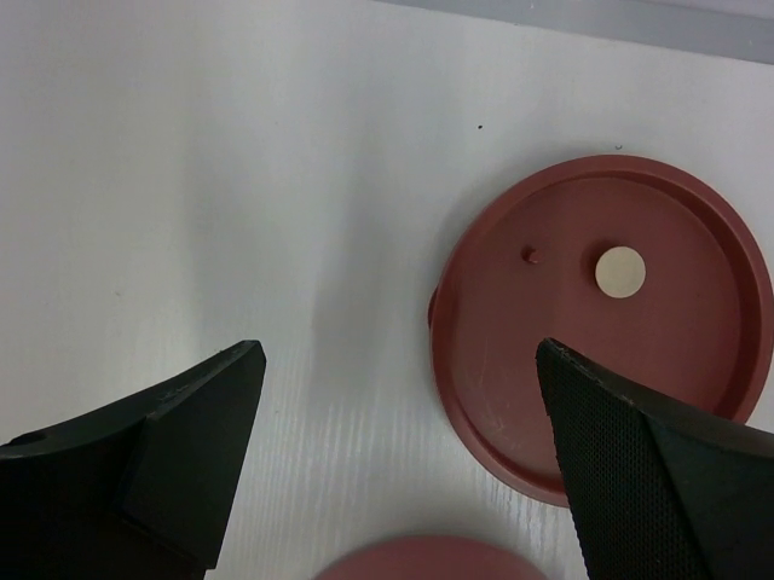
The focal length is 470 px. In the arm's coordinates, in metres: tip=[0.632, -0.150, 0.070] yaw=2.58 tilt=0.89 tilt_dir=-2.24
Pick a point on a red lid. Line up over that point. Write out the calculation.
Red lid: pixel (692, 335)
Going straight down, the gripper lands at: (385, 339)
Gap right in the image ≈ 0.131 m
Gap up in the image ≈ 0.000 m
Image right, in the arm's axes = (cos(yaw), sin(yaw)) = (cos(2.58), sin(2.58)) = (-0.846, 0.533)
Image up, in the arm's axes = (-sin(yaw), cos(yaw)) = (-0.533, -0.846)
Move = gap right · image right + gap up · image up = 0.131 · (-0.846, 0.533) + 0.000 · (-0.533, -0.846) = (-0.111, 0.070) m
Goal = tip + move = (0.632, -0.150) + (-0.111, 0.070) = (0.521, -0.080) m
Distance to move = √((-0.111)² + 0.070²) = 0.131 m
Lined up before the move (within 0.02 m)? 0.131 ≥ 0.02, so no
